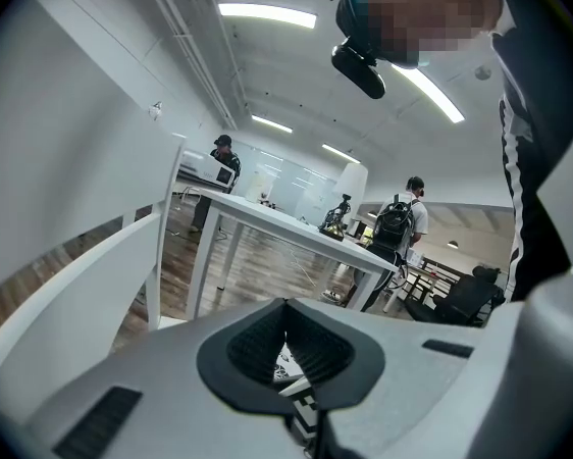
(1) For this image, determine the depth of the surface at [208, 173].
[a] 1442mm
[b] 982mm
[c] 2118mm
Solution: a
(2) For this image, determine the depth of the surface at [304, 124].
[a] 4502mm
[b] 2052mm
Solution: a
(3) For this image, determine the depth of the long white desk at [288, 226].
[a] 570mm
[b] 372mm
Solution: a
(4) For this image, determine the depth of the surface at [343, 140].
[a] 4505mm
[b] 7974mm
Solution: a
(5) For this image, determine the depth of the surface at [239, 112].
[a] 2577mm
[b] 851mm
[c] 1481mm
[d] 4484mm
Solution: d
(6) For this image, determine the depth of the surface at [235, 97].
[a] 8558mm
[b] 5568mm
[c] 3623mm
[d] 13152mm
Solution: c
